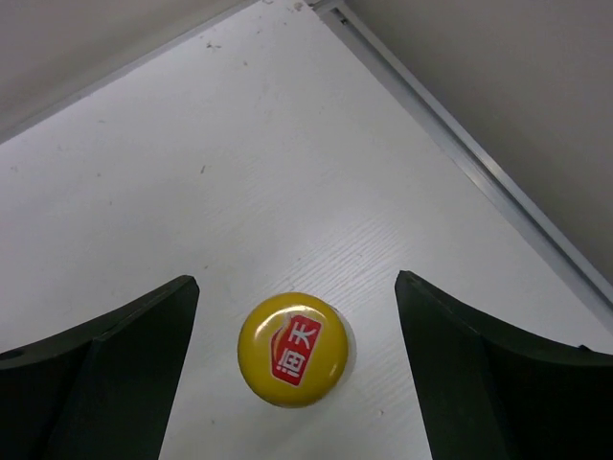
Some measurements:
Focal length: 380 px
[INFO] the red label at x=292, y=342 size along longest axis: 0.7 inches
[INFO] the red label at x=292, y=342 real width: 0.5 inches
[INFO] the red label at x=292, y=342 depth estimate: 4.3 inches
